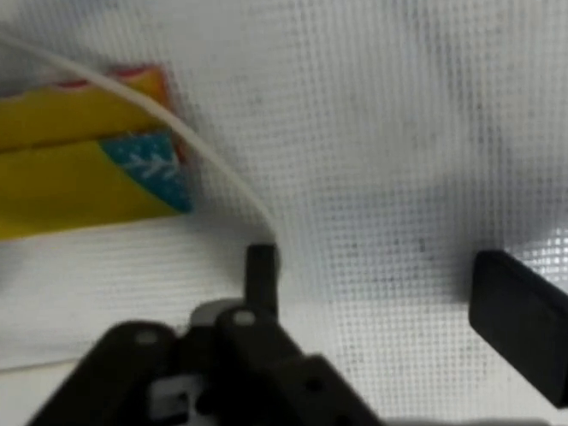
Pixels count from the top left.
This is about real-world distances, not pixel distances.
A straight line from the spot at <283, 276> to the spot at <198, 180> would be 3.8 cm long.
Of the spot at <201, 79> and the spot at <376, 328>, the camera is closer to the spot at <201, 79>.
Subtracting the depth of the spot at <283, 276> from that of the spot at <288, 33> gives -3.5 cm.
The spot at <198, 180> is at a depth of 16.7 cm.
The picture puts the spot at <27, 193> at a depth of 16.0 cm.
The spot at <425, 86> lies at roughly 15.0 cm from the camera.
